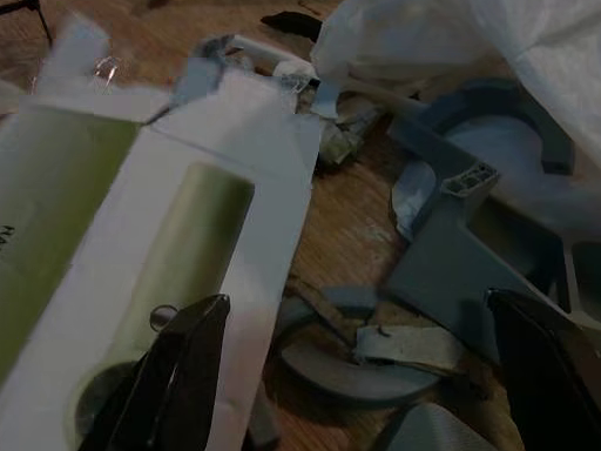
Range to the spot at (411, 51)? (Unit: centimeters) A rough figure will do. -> Approx. 17 centimeters
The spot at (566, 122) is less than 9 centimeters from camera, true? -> No
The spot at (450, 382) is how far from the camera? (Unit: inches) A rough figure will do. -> Approx. 5 inches
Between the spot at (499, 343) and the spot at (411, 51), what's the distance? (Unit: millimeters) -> Approx. 109 millimeters
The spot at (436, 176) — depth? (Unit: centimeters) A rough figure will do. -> Approx. 15 centimeters
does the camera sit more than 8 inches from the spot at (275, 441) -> No
